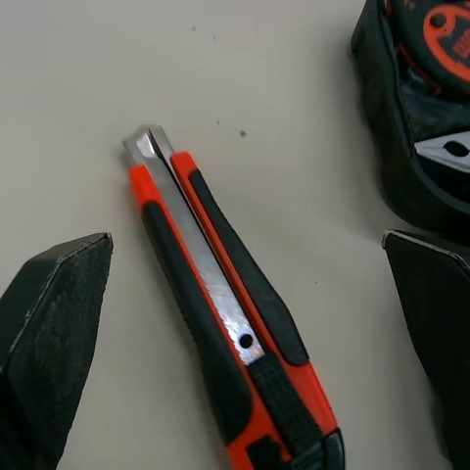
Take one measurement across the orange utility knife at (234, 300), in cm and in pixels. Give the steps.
True span: about 3.1 cm
Edge pixels: (185, 319), (271, 287)
Span in pixels = sqrt((271 - 185)^2 + (319 - 287)^2) = 92 px
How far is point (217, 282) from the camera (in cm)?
13.7
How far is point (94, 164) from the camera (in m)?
0.16
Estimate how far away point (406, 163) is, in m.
0.16
